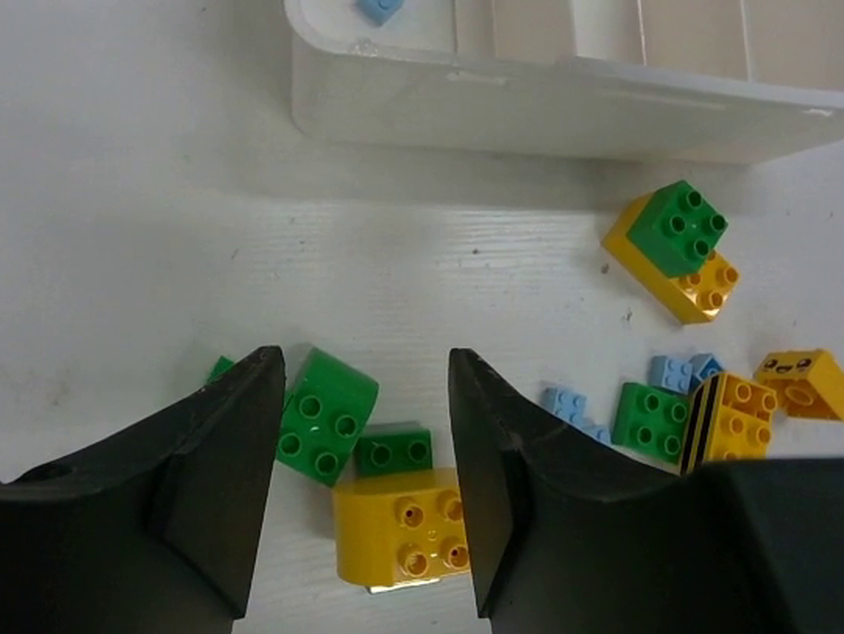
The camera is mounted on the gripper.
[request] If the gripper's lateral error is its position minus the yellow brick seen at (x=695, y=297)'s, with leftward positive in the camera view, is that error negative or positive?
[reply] Positive.
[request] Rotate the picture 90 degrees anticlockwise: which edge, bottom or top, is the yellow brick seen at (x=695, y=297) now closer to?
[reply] Top.
